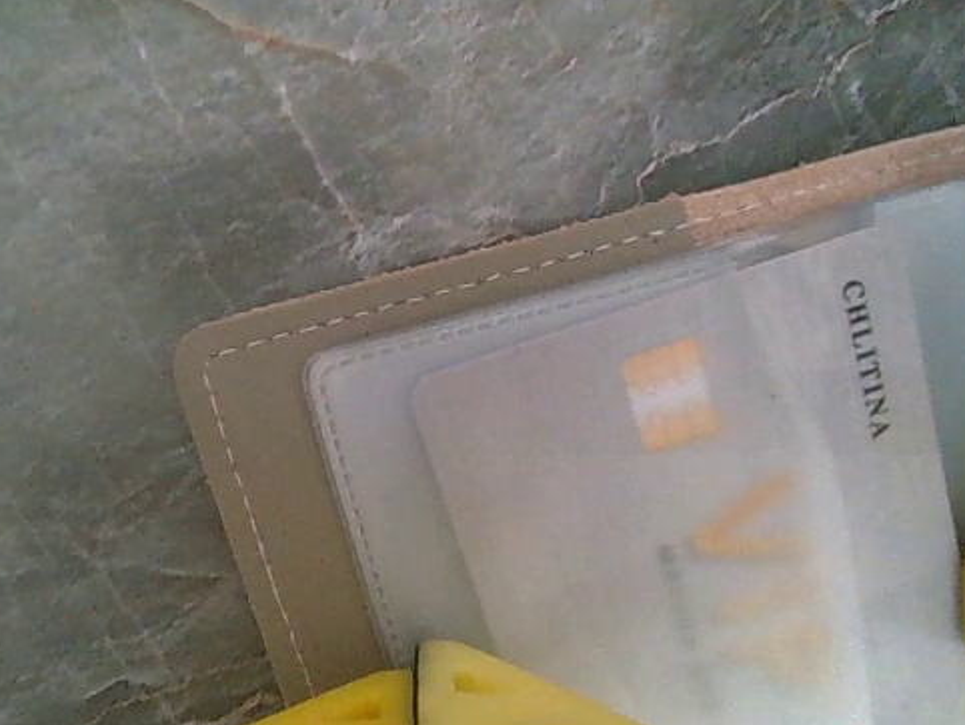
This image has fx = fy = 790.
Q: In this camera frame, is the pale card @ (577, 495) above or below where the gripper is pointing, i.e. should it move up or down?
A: up
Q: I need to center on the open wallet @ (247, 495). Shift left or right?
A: left
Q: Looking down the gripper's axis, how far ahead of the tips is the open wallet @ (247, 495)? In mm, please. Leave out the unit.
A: 8
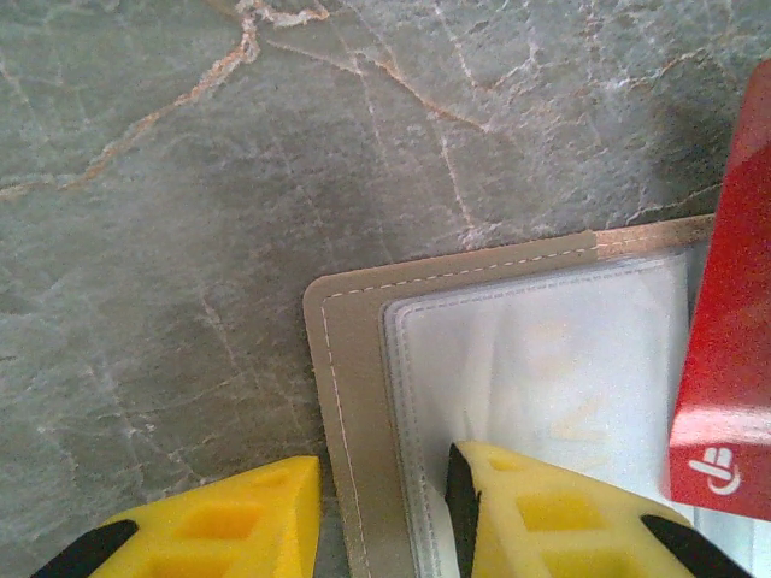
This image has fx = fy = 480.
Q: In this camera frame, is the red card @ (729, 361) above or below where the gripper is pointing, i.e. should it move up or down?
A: up
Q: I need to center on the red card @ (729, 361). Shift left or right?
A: right
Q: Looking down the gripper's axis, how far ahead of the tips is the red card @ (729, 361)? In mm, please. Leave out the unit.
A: 6
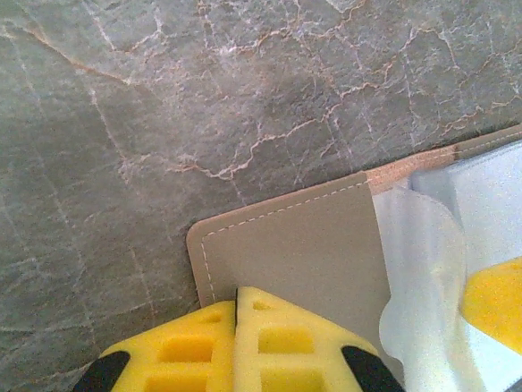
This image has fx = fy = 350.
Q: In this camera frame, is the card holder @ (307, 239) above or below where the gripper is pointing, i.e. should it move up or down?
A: up
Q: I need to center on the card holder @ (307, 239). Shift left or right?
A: right
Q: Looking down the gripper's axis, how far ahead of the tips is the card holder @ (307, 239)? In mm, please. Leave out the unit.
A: 16
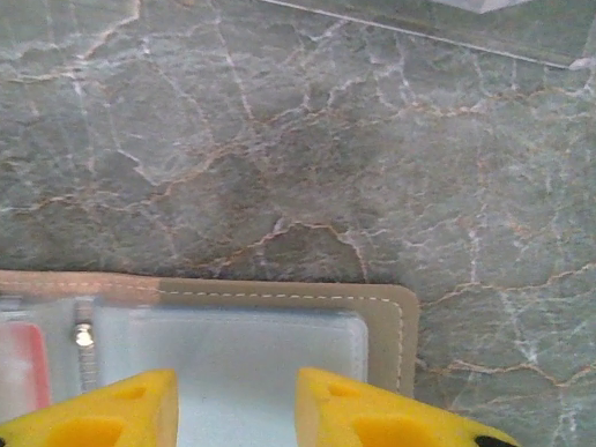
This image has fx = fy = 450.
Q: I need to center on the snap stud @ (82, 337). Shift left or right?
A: left
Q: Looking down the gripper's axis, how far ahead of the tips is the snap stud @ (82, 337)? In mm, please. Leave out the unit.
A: 22
